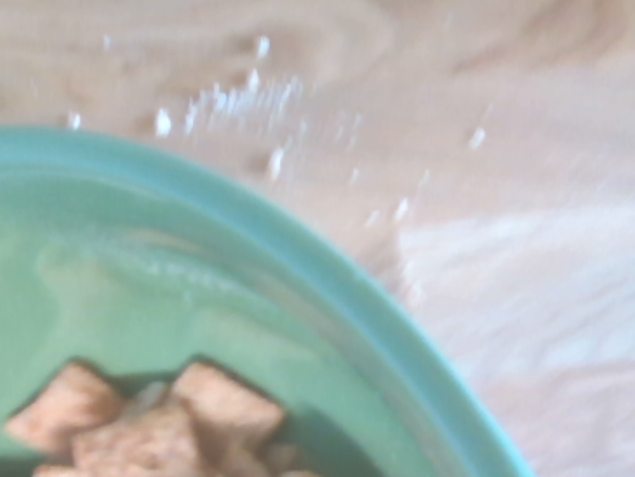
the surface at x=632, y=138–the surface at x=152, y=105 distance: 0.166 metres
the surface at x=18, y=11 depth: 0.323 metres
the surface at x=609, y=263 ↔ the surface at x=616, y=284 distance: 0.007 metres
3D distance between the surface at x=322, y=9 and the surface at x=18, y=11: 0.097 metres
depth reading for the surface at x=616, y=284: 0.357 metres
